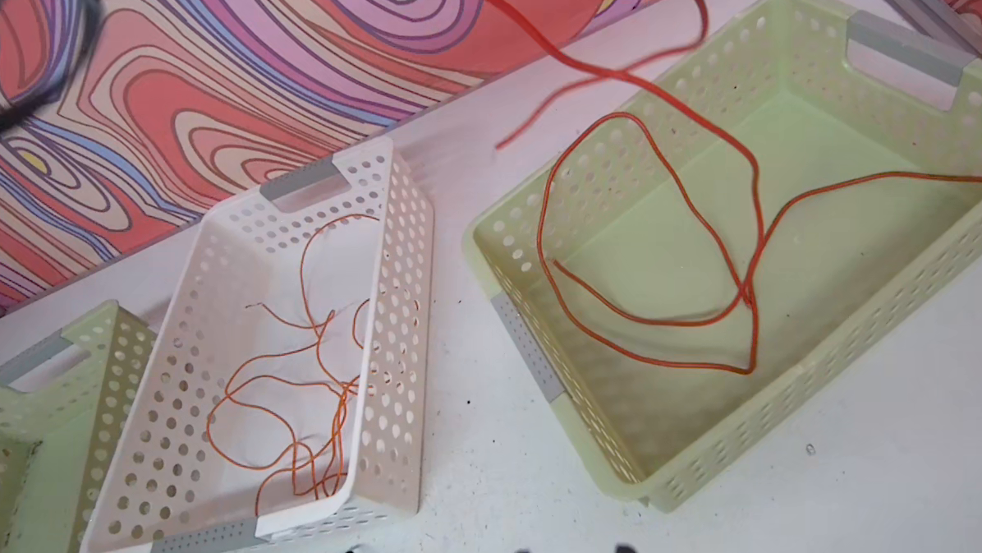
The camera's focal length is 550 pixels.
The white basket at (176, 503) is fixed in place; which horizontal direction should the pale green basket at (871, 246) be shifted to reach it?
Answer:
Left.
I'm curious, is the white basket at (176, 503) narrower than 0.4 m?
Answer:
Yes.
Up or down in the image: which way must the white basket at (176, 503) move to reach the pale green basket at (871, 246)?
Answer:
Up.
